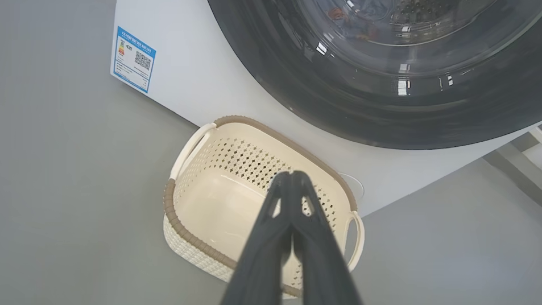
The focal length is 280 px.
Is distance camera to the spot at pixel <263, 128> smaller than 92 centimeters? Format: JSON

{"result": true}

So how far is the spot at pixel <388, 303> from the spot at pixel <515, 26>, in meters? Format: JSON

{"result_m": 0.525}

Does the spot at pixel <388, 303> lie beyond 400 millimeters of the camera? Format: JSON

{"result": true}

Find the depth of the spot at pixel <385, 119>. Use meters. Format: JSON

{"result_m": 0.346}

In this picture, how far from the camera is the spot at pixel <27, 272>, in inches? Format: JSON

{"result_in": 13.9}

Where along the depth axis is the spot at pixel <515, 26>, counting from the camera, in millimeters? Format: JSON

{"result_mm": 254}

